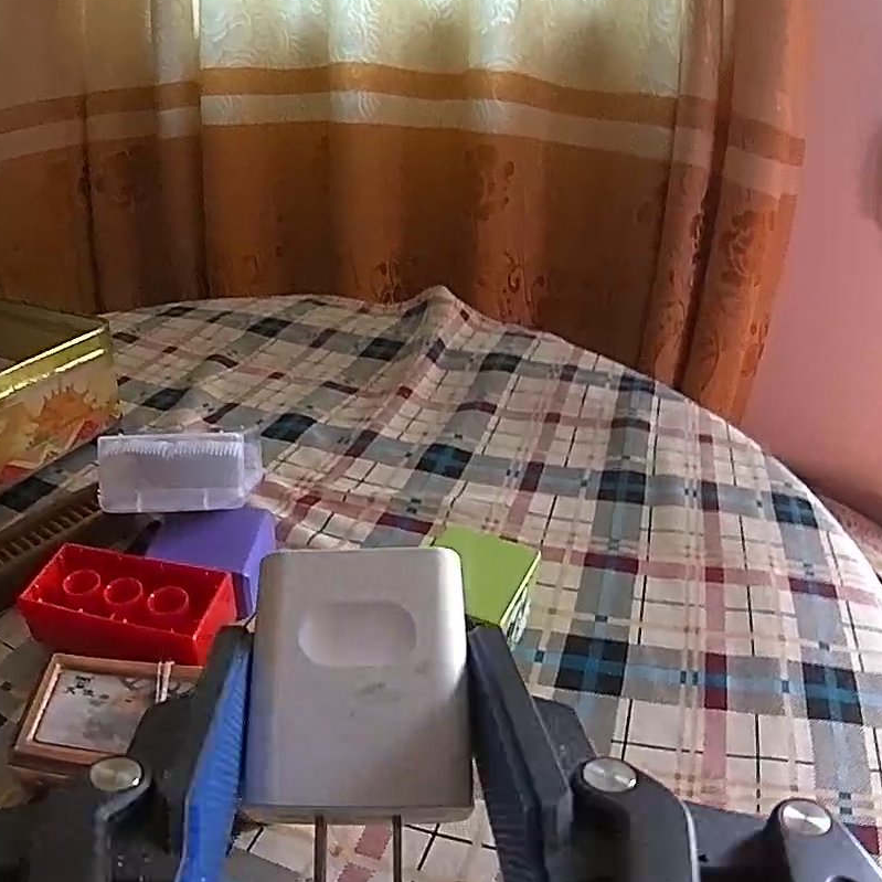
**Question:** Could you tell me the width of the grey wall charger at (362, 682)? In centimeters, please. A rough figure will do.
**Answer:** I'd put it at 3 cm.

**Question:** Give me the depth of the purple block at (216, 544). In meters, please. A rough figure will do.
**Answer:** Roughly 0.22 m.

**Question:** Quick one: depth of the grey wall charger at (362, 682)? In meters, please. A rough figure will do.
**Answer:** 0.10 m or so.

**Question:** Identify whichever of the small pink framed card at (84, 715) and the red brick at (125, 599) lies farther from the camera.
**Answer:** The farther one is the red brick.

